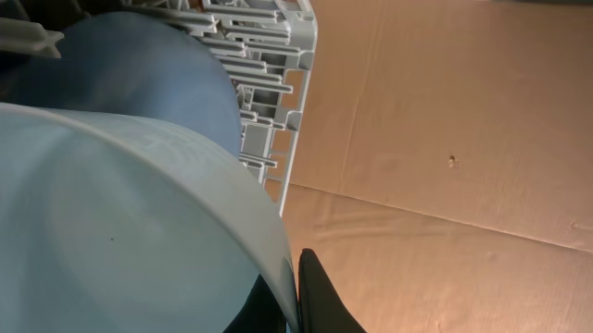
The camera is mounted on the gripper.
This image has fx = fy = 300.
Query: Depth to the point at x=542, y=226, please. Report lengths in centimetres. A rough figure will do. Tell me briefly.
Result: The point at x=542, y=226 sits 54 centimetres from the camera.
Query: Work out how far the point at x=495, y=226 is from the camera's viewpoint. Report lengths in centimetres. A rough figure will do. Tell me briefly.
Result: The camera sees the point at x=495, y=226 at a depth of 56 centimetres.
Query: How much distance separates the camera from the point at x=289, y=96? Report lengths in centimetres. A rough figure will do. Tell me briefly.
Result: The point at x=289, y=96 lies at roughly 48 centimetres from the camera.
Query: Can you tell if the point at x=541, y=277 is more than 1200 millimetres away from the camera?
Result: nope
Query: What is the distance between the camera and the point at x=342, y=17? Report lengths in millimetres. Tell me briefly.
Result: Seen from the camera, the point at x=342, y=17 lies at a depth of 620 millimetres.
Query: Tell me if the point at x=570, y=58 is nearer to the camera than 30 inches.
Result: yep
